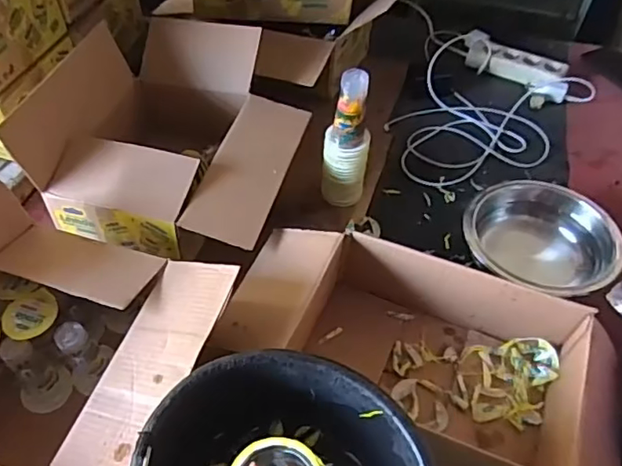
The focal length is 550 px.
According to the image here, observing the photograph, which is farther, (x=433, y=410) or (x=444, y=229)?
(x=444, y=229)

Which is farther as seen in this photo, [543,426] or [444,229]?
[444,229]

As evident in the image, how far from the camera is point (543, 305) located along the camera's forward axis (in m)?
0.778

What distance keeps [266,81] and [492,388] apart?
2.108ft

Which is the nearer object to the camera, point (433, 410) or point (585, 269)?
point (433, 410)

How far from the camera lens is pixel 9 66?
0.911 metres

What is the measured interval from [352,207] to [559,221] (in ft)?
1.094

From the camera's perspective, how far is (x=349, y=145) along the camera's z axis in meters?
0.931

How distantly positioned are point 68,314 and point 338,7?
0.790m

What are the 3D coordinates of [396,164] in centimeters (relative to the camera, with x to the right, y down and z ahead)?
(15.6, -12.8, 109.4)

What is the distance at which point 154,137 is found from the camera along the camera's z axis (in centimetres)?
102.9

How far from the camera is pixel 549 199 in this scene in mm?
948

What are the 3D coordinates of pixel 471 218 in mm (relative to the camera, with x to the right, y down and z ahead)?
(250, -22, 936)

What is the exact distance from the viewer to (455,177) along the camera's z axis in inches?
42.63

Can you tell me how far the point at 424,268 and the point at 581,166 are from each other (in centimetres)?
47.0

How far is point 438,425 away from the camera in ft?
2.499

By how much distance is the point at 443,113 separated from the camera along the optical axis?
1.199 m

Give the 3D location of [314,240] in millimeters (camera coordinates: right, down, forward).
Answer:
(2, 12, 820)

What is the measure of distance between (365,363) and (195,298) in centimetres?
28.3

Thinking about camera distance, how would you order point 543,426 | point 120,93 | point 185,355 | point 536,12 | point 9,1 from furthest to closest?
1. point 536,12
2. point 120,93
3. point 9,1
4. point 543,426
5. point 185,355

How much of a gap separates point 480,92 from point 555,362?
2.138 feet

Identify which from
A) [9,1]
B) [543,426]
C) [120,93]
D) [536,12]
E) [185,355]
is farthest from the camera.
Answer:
[536,12]

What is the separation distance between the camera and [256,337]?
718mm
